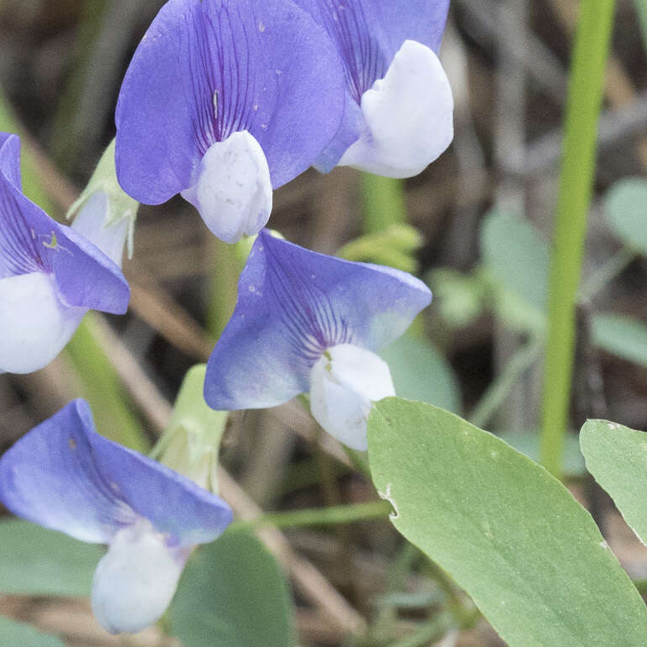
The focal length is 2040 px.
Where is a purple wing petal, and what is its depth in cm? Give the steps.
Pixel: (100, 484)
Endpoints: (2, 457), (229, 520)
Size in the image = √((229 - 2)² + (520 - 457)²) = 236 px
Actual size ≈ 1.8 cm
Distance = focal length · actual size / size in the image = 2040 · 1.8 / 236 = 15.6 cm
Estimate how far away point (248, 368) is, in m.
0.160
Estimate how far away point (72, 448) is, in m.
0.159
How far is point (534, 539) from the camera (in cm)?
15.0
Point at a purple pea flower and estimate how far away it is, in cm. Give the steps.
Pixel: (225, 103)
Endpoints: (167, 199), (283, 0)
Size in the image = √((283 - 167)² + (199 - 0)²) = 230 px
Actual size ≈ 1.8 cm
Distance = focal length · actual size / size in the image = 2040 · 1.8 / 230 = 16.0 cm
